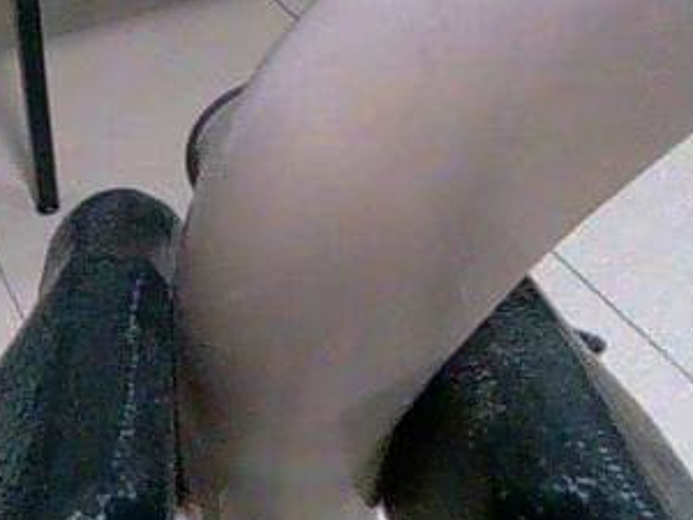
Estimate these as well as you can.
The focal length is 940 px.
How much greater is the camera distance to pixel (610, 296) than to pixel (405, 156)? Estimated 89.8 centimeters.
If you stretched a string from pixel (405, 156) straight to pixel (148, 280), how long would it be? They're about 2.4 centimeters apart.
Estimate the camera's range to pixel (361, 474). Roughly 7.8 centimeters.
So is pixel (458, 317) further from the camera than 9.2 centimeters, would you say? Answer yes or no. No.
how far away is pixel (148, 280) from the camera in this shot It's about 7.1 centimeters away.
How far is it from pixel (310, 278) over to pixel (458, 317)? About 1.1 centimeters.
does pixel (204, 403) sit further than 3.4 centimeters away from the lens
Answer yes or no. Yes.
